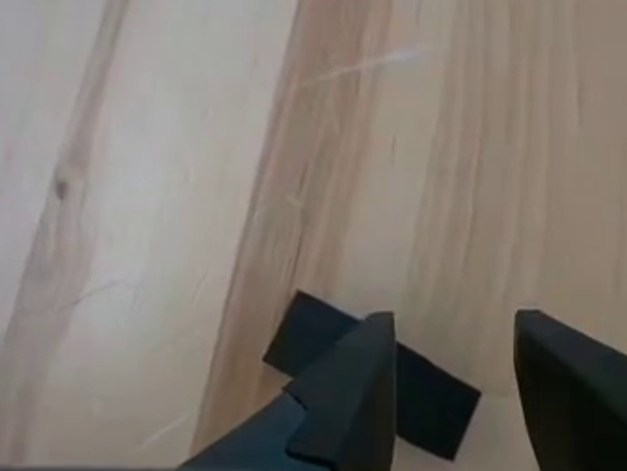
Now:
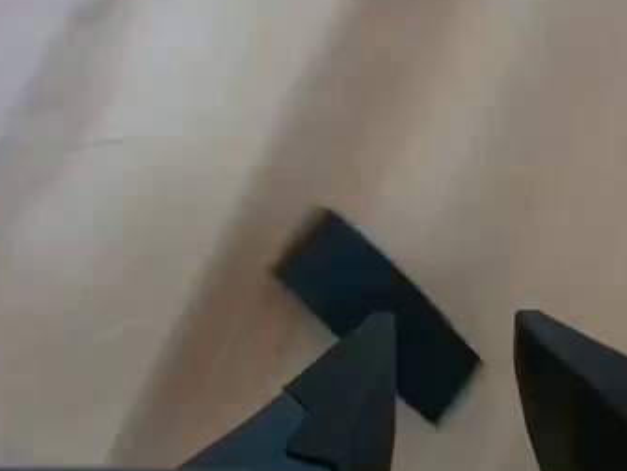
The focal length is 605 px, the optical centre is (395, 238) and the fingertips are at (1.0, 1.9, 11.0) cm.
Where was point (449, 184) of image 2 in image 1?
[408, 242]
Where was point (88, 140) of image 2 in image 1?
[86, 291]
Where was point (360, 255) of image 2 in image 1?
[336, 327]
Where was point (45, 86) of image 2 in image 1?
[41, 258]
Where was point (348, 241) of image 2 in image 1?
[321, 313]
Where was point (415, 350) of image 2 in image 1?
[414, 394]
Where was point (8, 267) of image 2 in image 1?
[45, 413]
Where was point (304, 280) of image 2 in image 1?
[292, 361]
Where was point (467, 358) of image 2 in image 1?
[468, 397]
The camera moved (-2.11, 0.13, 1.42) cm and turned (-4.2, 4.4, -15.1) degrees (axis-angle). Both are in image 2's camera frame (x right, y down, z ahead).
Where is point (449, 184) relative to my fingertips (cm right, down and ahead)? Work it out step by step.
In image 1: (408, 242)
Lens distortion: small
Corrected for the turn = (408, 242) rotated by (4.2, -4.4, 15.1) degrees = (366, 195)
Shift in x = 366 - 449 = -83 px
Pixels from centre = 366 - 395 = -29 px
Depth = (focal length × move right - pixels from centre × move ahead) / shift = (605 × (-2.11) - (-29) × 1.42) / (-83) = (-1276.55 - (-41.18)) / (-83) = -1235.37 / (-83) = 14.9 cm
Right of the camera = (x - centre x) × depth / focal length = (449 - 395) × 14.9 / 605 = 1.3 cm
Down from the camera = (y - centre y) × depth / focal length = (184 - 238) × 14.9 / 605 = -1.3 cm
From the fingertips = (right, down, depth) - fingertips = (1.3, -1.3, 14.9) - (1.0, 1.9, 11.0) = (0.3, -3.2, 3.9) cm
Is that point where the fingertips would close? no
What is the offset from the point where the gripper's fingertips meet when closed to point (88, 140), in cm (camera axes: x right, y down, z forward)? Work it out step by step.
In image 1: (86, 291)
Lens distortion: small
Corrected for the turn = (86, 291) rotated by (4.2, -4.4, 15.1) degrees = (28, 156)
Shift in x = 28 - 88 = -60 px
Pixels from centre = 28 - 395 = -367 px
Depth = (focal length × move right - pixels from centre × move ahead) / shift = (605 × (-2.11) - (-367) × 1.42) / (-60) = (-1276.55 - (-521.14)) / (-60) = -755.41 / (-60) = 12.6 cm
Right of the camera = (x - centre x) × depth / focal length = (88 - 395) × 12.6 / 605 = -6.4 cm
Down from the camera = (y - centre y) × depth / focal length = (140 - 238) × 12.6 / 605 = -2.0 cm
From the fingertips = (right, down, depth) - fingertips = (-6.4, -2.0, 12.6) - (1.0, 1.9, 11.0) = (-7.4, -3.9, 1.6) cm
Is that point where the fingertips would close? no
